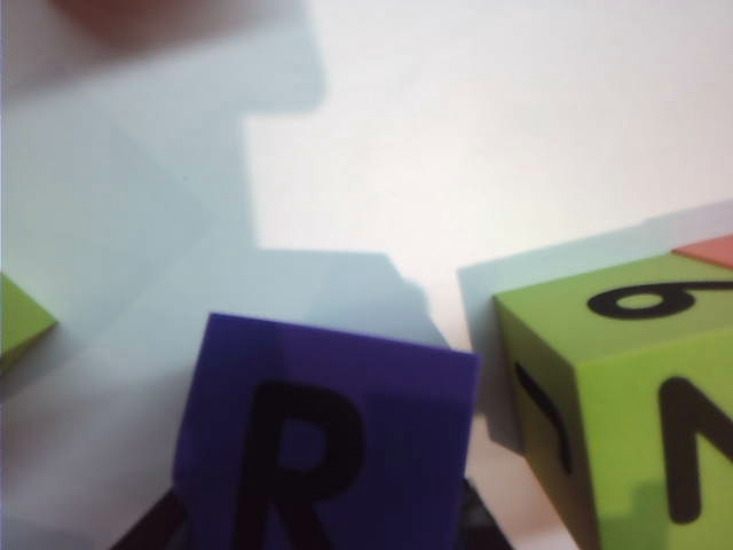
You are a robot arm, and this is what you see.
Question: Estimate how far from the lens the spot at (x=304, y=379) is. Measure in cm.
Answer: 8.7 centimeters

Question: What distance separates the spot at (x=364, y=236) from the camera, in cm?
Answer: 13.4 centimeters

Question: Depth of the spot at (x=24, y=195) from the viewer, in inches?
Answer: 4.9 inches

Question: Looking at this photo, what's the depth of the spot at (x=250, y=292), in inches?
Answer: 5.3 inches

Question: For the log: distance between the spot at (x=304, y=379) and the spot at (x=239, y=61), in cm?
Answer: 7.9 centimeters

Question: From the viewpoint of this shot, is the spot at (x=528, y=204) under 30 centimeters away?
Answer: yes

